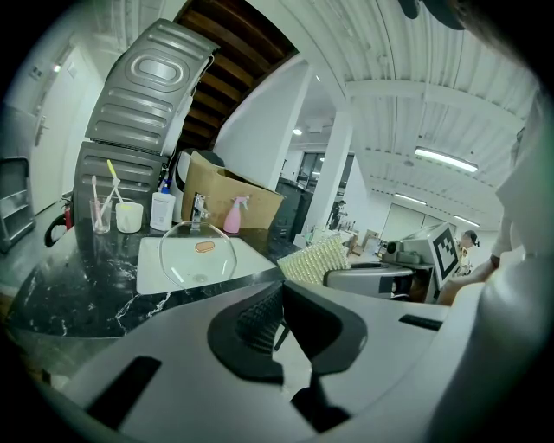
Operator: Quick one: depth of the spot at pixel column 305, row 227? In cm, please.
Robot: Depth: 180.6 cm.
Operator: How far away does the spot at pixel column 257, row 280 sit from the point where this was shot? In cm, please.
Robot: Roughly 35.6 cm.
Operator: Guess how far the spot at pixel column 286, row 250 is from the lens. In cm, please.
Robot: The depth is 68.9 cm.
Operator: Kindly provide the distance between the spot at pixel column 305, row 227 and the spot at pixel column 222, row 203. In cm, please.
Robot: Estimated: 136.0 cm.
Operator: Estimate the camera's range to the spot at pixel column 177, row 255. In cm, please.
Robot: Somewhere near 39.0 cm.
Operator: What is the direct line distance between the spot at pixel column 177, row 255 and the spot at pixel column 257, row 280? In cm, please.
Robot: roughly 30.9 cm
